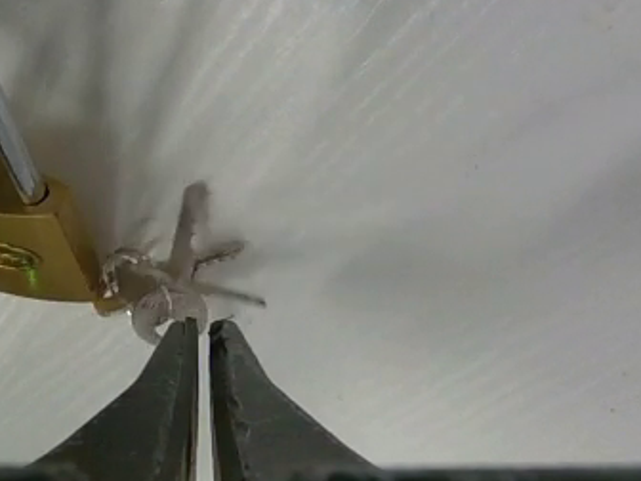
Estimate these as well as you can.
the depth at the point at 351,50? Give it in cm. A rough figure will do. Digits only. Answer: 16
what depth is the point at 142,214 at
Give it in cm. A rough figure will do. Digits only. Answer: 19
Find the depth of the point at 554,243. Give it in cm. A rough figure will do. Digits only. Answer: 17
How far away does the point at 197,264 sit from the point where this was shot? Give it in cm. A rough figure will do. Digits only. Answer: 20
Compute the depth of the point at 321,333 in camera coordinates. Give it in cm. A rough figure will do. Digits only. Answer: 20
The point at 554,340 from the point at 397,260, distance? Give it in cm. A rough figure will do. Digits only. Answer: 4
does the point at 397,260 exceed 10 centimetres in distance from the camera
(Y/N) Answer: Y
